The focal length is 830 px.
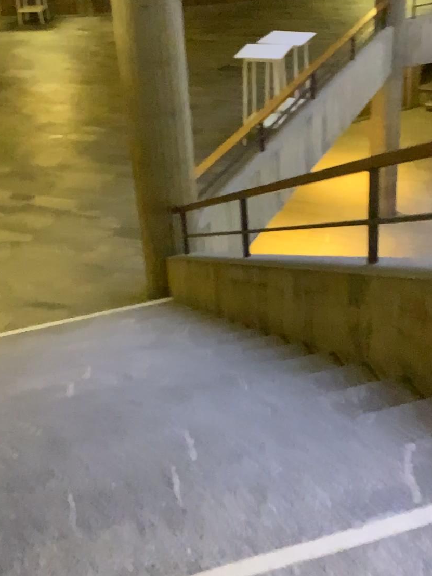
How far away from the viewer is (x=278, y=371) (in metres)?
3.58

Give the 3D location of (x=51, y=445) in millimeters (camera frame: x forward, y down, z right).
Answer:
(3018, 562, -585)

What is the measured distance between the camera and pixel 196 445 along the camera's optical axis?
2702 millimetres

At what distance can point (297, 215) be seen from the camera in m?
4.13

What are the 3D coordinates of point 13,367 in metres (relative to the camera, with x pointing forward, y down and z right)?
(4.74, 0.45, -1.14)

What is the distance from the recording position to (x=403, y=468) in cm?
214

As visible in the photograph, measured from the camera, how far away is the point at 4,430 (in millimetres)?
3377

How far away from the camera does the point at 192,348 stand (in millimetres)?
4516

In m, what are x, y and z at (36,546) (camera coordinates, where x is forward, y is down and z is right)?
(2.07, 0.63, -0.44)

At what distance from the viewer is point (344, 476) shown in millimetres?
2204

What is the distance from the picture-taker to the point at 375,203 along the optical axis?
3.23 m

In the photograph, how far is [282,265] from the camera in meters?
4.16
